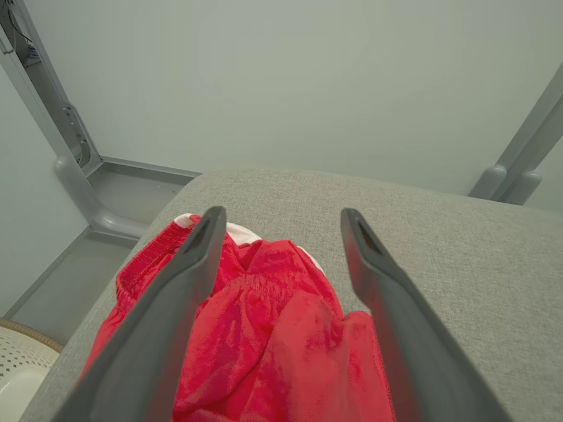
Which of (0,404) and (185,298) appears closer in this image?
(185,298)

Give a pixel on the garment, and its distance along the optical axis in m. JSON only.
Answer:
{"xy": [274, 328], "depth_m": 0.133}

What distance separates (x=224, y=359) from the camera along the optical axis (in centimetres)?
12.5

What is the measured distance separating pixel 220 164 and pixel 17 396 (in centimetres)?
57.3

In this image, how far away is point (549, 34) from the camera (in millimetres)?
392

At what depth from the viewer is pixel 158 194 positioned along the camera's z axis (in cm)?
78.0

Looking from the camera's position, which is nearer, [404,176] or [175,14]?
[175,14]

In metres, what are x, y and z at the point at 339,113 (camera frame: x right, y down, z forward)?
(0.112, -0.187, 0.546)

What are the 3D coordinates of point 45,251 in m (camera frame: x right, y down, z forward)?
(-0.444, 0.077, 0.516)

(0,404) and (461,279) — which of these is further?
(0,404)

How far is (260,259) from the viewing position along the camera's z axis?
18.9 centimetres

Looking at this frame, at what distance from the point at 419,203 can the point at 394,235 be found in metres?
0.064

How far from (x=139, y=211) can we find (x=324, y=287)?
0.683 metres

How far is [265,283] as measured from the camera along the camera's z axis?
16.4 centimetres

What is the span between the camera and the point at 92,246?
60.9 cm

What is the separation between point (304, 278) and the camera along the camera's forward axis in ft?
0.587

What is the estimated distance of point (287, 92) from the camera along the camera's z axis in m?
0.535

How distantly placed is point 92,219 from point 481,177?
2.681ft
